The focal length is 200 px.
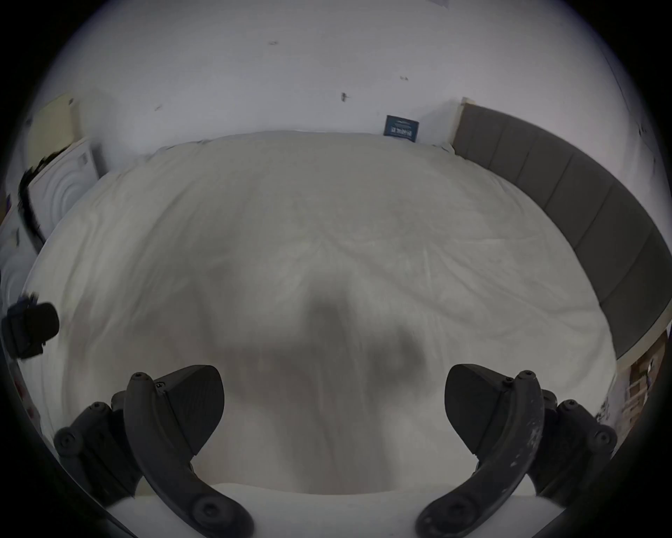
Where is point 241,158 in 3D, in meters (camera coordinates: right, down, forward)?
(-0.243, -0.286, 0.422)

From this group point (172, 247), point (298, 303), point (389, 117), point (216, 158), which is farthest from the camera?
point (389, 117)

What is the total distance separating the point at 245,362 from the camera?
5.35 inches

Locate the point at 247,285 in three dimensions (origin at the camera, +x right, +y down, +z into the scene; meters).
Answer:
(-0.087, 0.015, 0.182)

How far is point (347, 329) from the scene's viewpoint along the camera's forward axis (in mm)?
163

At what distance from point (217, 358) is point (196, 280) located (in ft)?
0.298

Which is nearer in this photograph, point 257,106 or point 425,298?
point 425,298

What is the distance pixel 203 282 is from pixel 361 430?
197mm

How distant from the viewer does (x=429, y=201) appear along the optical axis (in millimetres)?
327

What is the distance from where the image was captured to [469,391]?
6.3cm

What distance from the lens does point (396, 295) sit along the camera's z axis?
18.9 centimetres

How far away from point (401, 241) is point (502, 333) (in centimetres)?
16.7

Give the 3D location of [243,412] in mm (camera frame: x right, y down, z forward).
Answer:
(-68, 104, 110)

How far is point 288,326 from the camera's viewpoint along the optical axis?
0.161m

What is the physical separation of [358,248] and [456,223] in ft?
0.632

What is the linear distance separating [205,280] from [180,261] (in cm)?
5.6

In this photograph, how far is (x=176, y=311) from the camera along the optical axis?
5.94 inches

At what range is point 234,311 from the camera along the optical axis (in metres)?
0.162

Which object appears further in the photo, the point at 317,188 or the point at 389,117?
the point at 389,117

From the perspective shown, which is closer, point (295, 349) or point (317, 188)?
point (295, 349)

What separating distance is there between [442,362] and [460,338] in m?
0.034

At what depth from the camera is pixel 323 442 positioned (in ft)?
0.341

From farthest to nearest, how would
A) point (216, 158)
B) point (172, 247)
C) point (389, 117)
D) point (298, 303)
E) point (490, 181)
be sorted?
1. point (389, 117)
2. point (490, 181)
3. point (216, 158)
4. point (172, 247)
5. point (298, 303)
